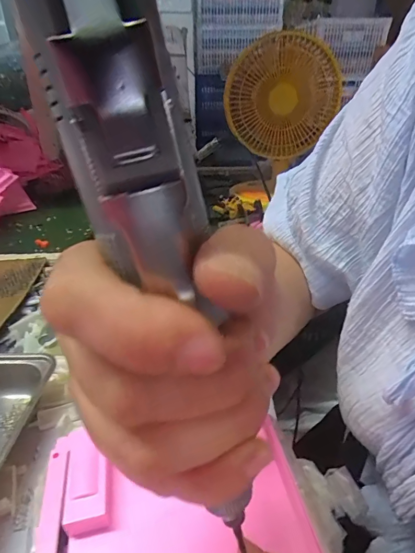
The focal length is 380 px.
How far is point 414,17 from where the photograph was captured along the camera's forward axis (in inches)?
8.83

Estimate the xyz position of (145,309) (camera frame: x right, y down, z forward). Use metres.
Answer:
(-0.015, 0.008, 0.088)

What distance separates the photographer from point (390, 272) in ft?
0.792

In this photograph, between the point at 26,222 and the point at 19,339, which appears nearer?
the point at 19,339

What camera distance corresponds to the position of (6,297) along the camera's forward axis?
0.490m

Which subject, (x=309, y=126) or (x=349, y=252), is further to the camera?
(x=309, y=126)

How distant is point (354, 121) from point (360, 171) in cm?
4.2

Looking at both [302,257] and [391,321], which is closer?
[391,321]

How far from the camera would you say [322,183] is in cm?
29.1

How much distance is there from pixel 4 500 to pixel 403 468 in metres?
0.279

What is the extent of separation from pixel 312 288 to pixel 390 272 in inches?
3.17

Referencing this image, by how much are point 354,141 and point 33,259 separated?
514mm

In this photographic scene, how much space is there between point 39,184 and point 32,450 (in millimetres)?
828

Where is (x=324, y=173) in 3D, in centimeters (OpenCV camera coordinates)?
(9.0, -7.9, 28.9)

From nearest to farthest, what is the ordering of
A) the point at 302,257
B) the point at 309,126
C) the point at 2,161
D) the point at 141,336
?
the point at 141,336, the point at 302,257, the point at 309,126, the point at 2,161

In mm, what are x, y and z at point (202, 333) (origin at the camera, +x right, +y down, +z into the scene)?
(-1, 13, 89)

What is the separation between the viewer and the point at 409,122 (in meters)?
0.221

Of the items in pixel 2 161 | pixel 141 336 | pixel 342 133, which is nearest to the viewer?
pixel 141 336

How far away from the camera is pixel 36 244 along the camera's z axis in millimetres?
696

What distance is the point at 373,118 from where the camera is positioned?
250 millimetres

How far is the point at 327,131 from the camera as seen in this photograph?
30.1 cm

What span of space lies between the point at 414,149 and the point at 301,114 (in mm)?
582

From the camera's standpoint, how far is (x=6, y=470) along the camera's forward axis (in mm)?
306
